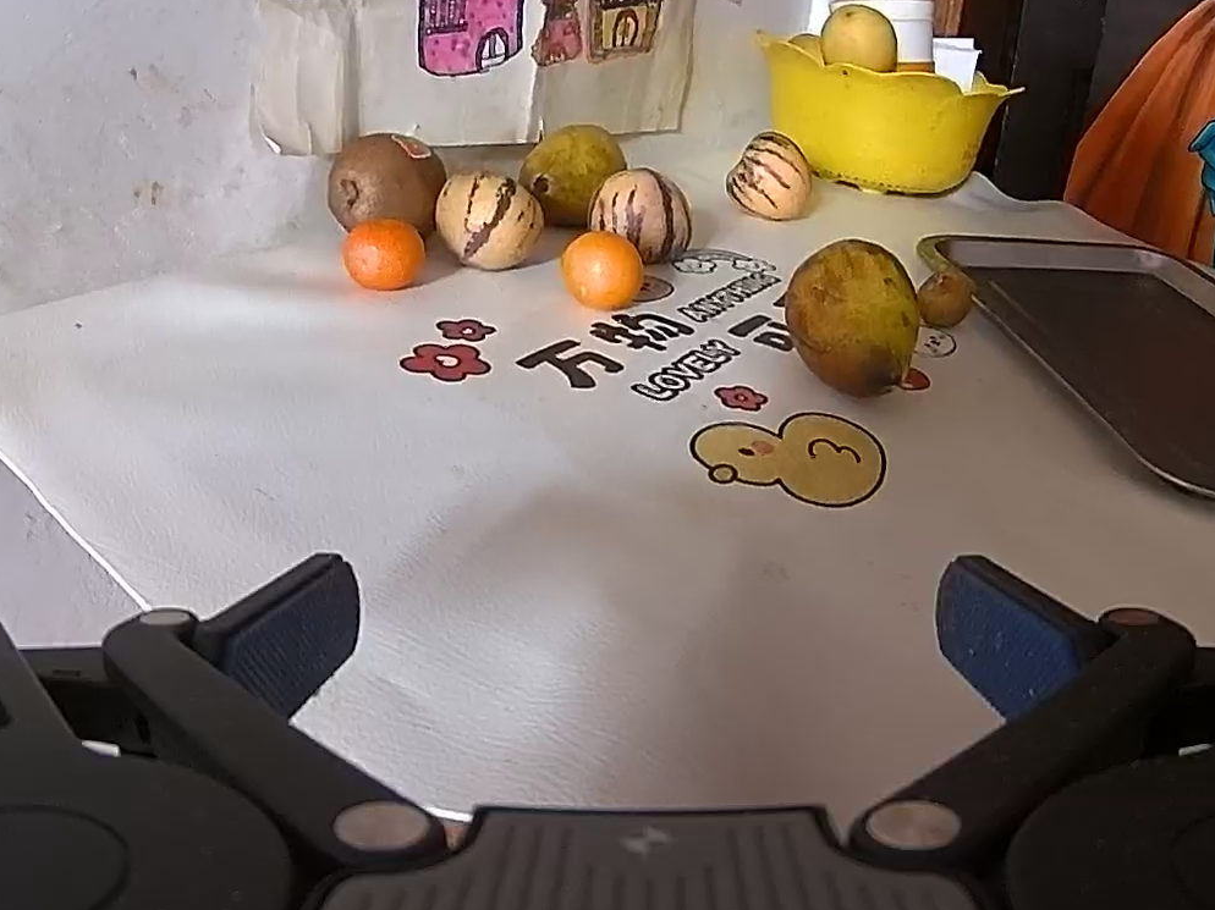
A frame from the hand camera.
- How wide does the hand have to open to take the orange near column 601, row 265? Answer in centimetres. Use a full sentence.
- The span of the orange near column 601, row 265 from edge to edge is 3.5 centimeters.
- the striped pepino melon near column 636, row 205 or the yellow bowl near column 867, row 127 nearer to camera
Use a full sentence.
- In the comparison between the striped pepino melon near column 636, row 205 and the yellow bowl near column 867, row 127, the closer to the camera is the striped pepino melon.
- How far away from the viewer does the orange near column 601, row 265 sit? Answer in centimetres. Use a full sentence.
- The orange near column 601, row 265 appears at a camera distance of 37.4 centimeters.
